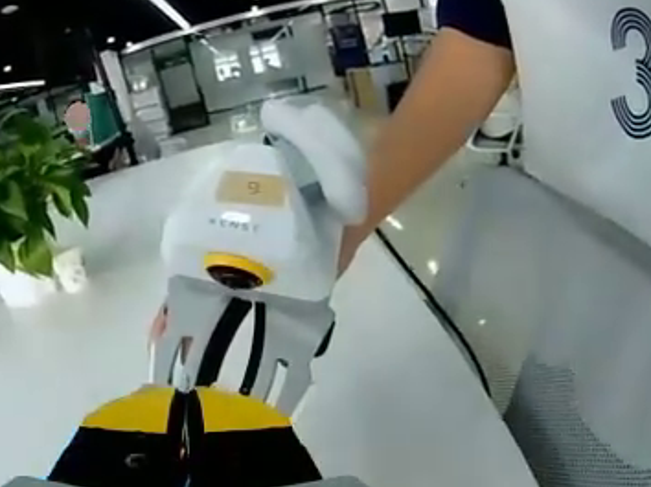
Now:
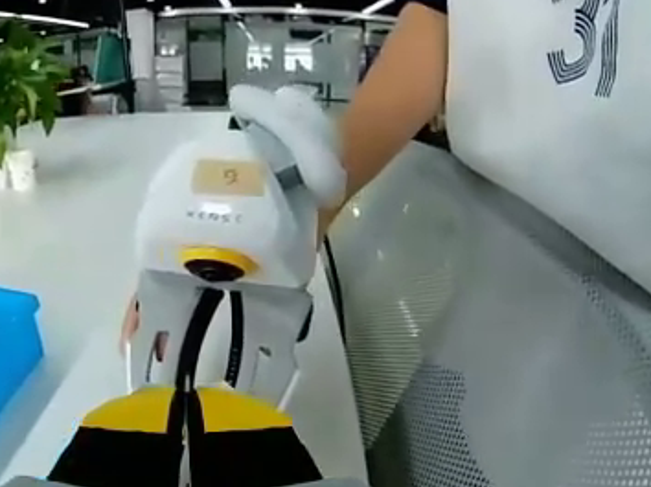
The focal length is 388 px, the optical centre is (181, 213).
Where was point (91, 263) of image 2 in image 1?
hidden
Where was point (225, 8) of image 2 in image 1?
[185, 29]
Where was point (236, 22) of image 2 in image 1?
[199, 41]
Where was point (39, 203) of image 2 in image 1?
[100, 299]
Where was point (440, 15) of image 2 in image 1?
[490, 47]
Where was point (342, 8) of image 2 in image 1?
out of view
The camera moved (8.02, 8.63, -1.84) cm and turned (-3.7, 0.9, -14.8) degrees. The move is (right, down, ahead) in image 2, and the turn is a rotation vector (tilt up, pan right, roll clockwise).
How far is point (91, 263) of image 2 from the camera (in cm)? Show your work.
Match in image 1: hidden, so can't triangulate
Estimated depth ~ 43.0 cm
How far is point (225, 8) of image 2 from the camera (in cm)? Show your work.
Match in image 1: (185, 29)
Lens distortion: too large to triangulate
Estimated depth ~ 464.0 cm
